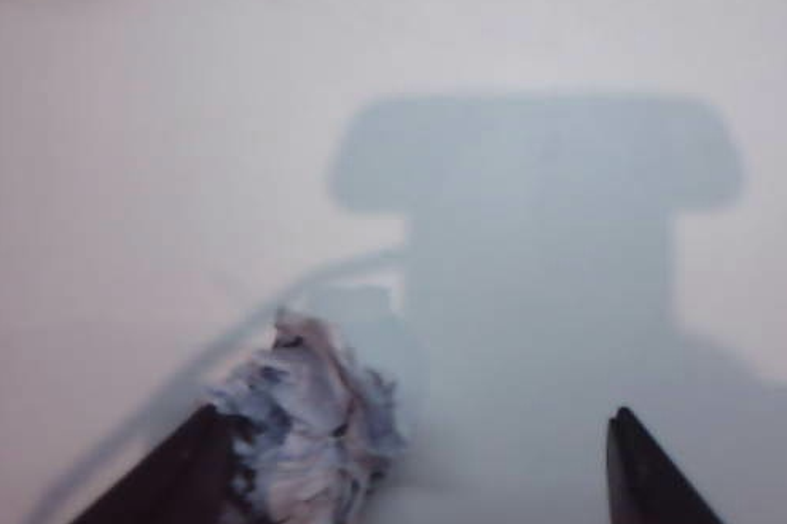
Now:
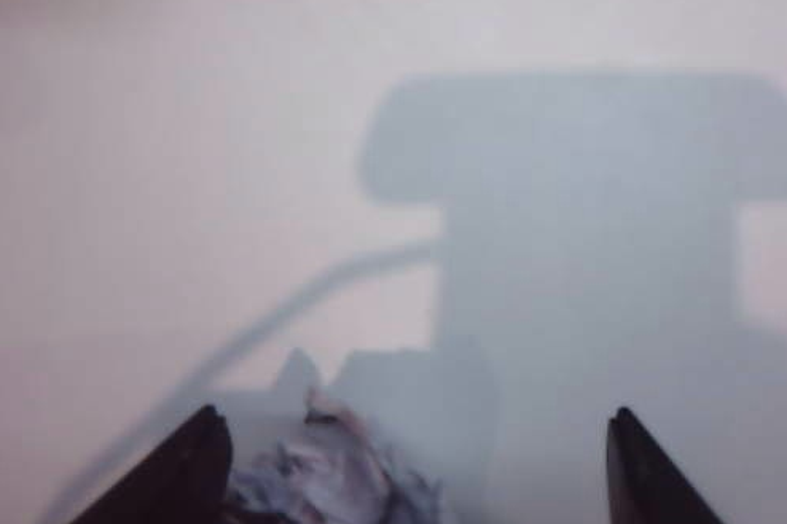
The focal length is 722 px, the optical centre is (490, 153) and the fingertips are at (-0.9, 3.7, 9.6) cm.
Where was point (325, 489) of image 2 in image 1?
[291, 395]
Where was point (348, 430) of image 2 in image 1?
[312, 351]
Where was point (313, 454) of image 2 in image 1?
[280, 367]
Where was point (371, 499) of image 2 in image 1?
[332, 406]
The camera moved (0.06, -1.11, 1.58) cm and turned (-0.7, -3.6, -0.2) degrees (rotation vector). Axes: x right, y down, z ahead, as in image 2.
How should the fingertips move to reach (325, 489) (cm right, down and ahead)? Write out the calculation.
Match in image 1: (291, 395)
Lens distortion: small
Corrected for the turn = (291, 395) rotated by (0.7, 3.6, 0.2) degrees = (339, 381)
Parallax in y = 381 - 489 = -108 px
Pixels from centre = 381 - 153 = 228 px
Depth = (focal length · move down - pixels from centre · move ahead) / parallax = (722 · (-1.11) - 228 · 1.58) / (-108) = (-801.42 - 360.24) / (-108) = -1161.66 / (-108) = 10.8 cm
Right of the camera = (x - centre x) · depth / focal length = (325 - 490) · 10.8 / 722 = -2.5 cm
Down from the camera = (y - centre y) · depth / focal length = (489 - 153) · 10.8 / 722 = 5.0 cm
From the fingertips = (right, down, depth) - fingertips = (-2.5, 5.0, 10.8) - (-0.9, 3.7, 9.6) = (-1.6, 1.3, 1.2) cm
Would closing now pinch that exact spot? maybe
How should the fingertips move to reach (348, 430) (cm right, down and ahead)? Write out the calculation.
Match in image 1: (312, 351)
Lens distortion: small
Corrected for the turn = (312, 351) rotated by (0.7, 3.6, 0.2) degrees = (359, 338)
Parallax in y = 338 - 430 = -92 px
Pixels from centre = 338 - 153 = 185 px
Depth = (focal length · move down - pixels from centre · move ahead) / parallax = (722 · (-1.11) - 185 · 1.58) / (-92) = (-801.42 - 292.3) / (-92) = -1093.72 / (-92) = 11.9 cm
Right of the camera = (x - centre x) · depth / focal length = (348 - 490) · 11.9 / 722 = -2.3 cm
Down from the camera = (y - centre y) · depth / focal length = (430 - 153) · 11.9 / 722 = 4.6 cm
From the fingertips = (right, down, depth) - fingertips = (-2.3, 4.6, 11.9) - (-0.9, 3.7, 9.6) = (-1.4, 0.9, 2.3) cm
Would closing now pinch that exact spot? no
